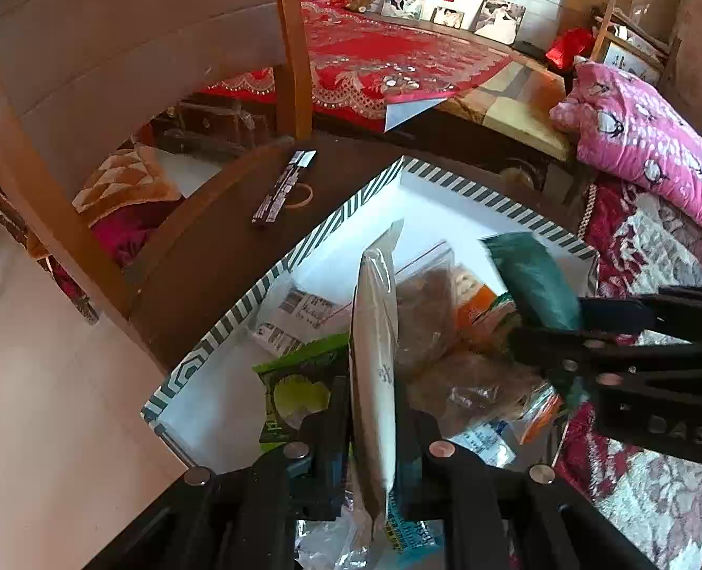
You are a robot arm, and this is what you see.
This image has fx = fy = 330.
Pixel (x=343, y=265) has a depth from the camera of 10.5 inches.
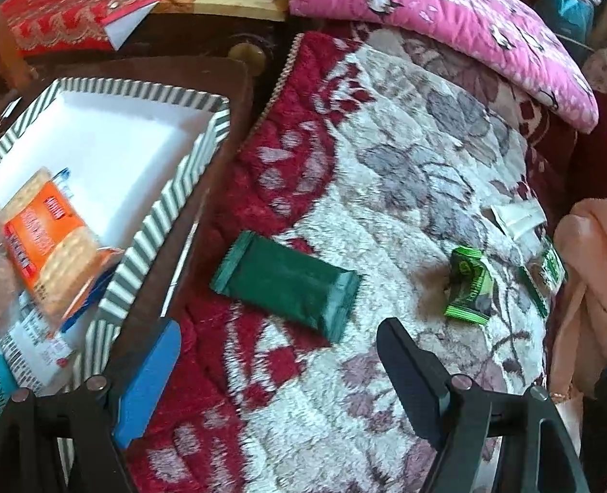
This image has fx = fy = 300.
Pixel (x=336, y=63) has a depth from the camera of 12.5 inches.
